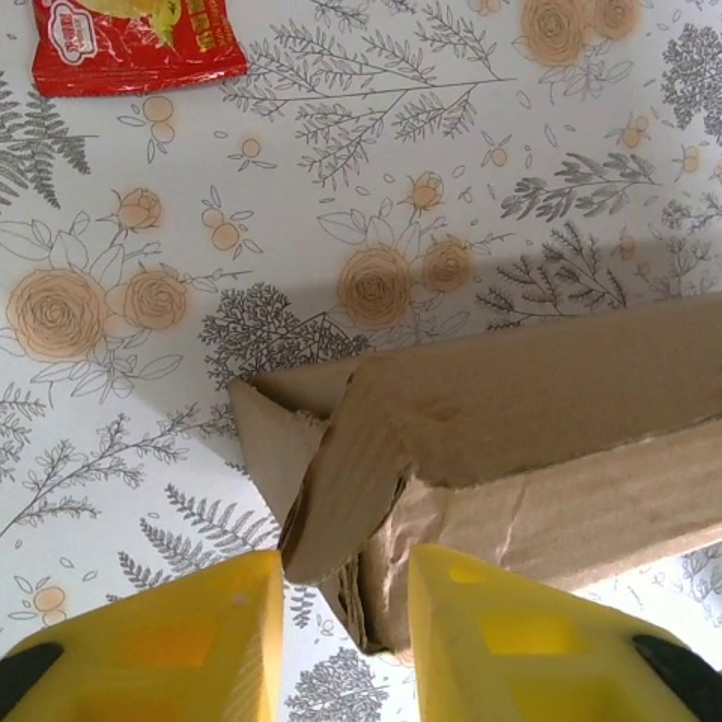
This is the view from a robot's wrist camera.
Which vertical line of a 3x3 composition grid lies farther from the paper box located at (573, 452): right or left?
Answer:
left
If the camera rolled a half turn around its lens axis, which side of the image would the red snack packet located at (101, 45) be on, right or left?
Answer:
right
